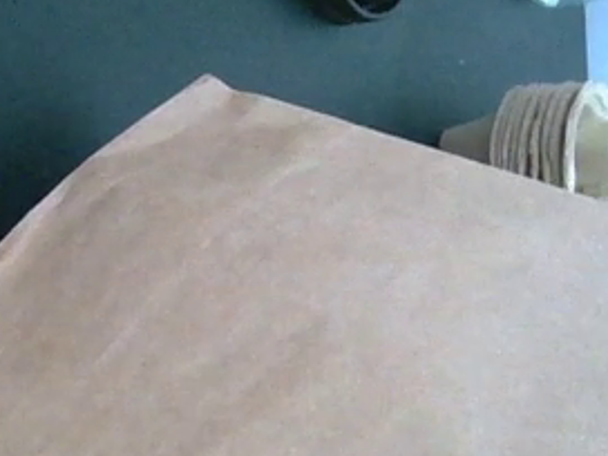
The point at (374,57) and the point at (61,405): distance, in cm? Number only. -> 31.5
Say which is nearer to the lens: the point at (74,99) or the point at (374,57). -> point at (74,99)
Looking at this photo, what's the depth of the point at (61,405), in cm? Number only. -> 18.5
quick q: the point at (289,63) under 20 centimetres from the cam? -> no
